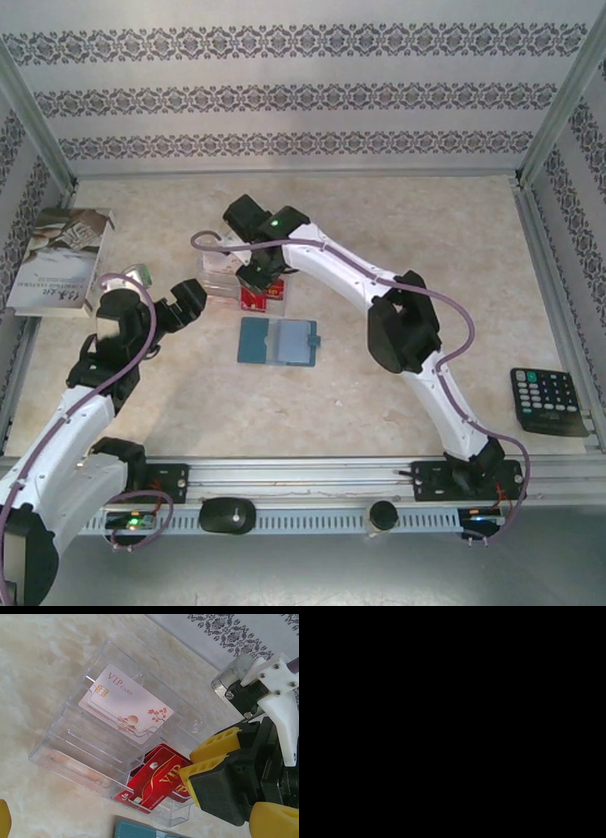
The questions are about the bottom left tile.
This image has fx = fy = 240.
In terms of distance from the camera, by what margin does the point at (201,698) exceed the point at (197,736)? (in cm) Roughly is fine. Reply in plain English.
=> The difference in camera distance, the point at (201,698) minus the point at (197,736), is 7 cm.
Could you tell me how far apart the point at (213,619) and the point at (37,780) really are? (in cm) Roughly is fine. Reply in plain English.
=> The point at (37,780) lies at a distance from the point at (213,619) of about 52 cm.
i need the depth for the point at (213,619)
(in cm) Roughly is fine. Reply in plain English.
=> Seen from the camera, the point at (213,619) lies at a depth of 57 cm.
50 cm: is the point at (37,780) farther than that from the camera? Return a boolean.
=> False
